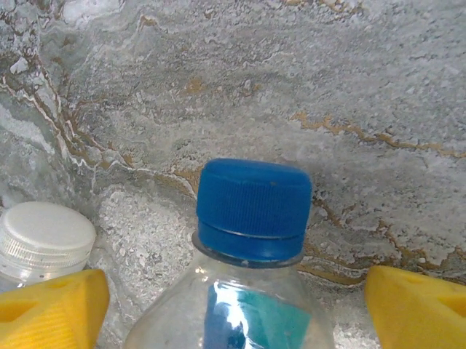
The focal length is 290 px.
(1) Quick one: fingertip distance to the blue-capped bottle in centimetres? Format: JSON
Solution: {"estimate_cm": 2.7}
